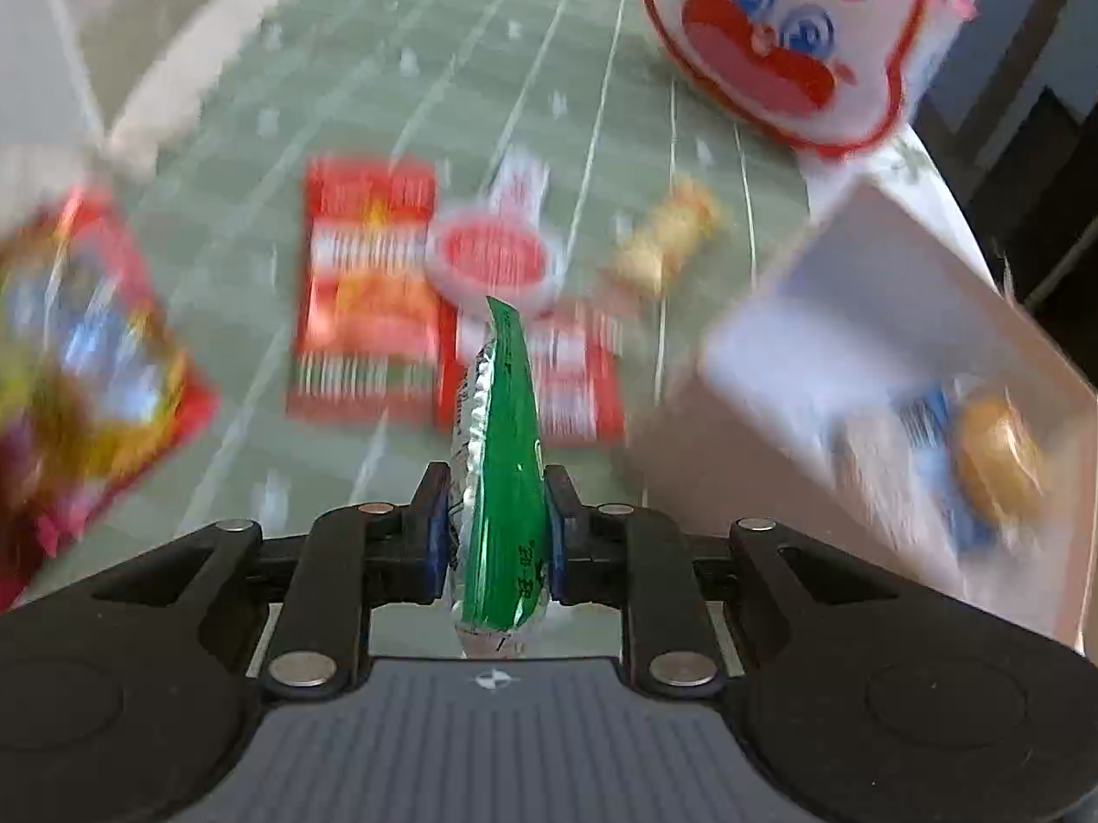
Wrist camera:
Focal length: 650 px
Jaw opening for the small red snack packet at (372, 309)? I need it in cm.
5.6 cm
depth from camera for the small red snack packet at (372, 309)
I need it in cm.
25.6 cm
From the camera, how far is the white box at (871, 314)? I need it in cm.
31.9 cm
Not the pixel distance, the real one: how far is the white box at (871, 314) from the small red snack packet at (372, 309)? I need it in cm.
26.9 cm
